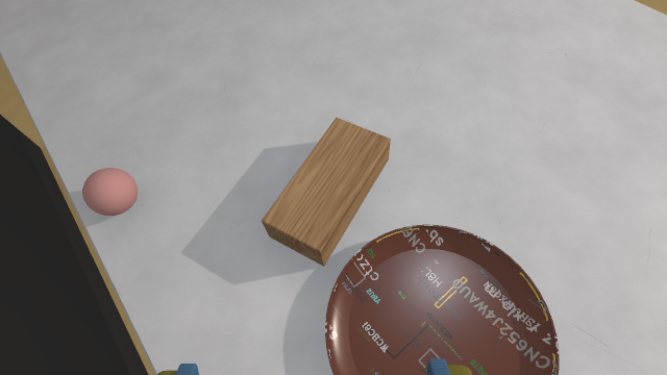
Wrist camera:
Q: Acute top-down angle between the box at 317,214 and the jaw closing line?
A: 59 deg
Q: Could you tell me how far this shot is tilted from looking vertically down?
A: 31 deg
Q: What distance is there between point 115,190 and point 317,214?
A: 18 centimeters
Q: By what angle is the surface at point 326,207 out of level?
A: 0 deg
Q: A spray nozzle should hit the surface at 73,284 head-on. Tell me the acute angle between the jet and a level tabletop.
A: 0 deg
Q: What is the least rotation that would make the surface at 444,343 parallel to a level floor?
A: 0 deg
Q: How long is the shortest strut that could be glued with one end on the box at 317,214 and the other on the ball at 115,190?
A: 13 centimeters
